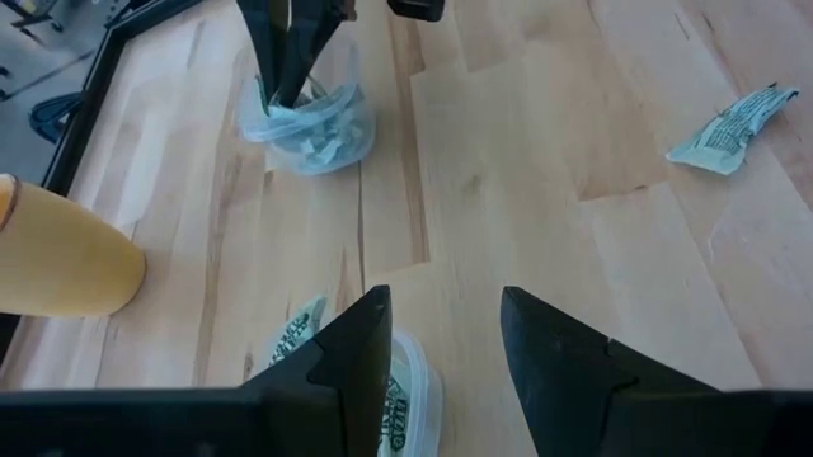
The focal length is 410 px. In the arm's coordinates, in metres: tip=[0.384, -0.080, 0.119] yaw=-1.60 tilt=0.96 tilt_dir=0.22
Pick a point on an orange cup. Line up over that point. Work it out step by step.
Orange cup: at (71, 262)
Spot straight below the gripper: (510, 386)
Gap right in the image ≈ -0.278 m
Gap up in the image ≈ 0.091 m
Image right, in the arm's axes = (cos(yaw), sin(yaw)) = (cos(-1.60), sin(-1.60)) = (-0.029, -1.000)
Image up, in the arm's axes = (-sin(yaw), cos(yaw)) = (1.000, -0.029)
Move = gap right * image right + gap up * image up = -0.278 * (-0.029, -1.000) + 0.091 * (1.000, -0.029) = (0.099, 0.275) m
Target = tip + move = (0.384, -0.080) + (0.099, 0.275) = (0.483, 0.195) m
Length of the move = sqrt(0.099^2 + 0.275^2) = 0.292 m
Lined up before the move (within 0.02 m)? 0.292 >= 0.02, so no
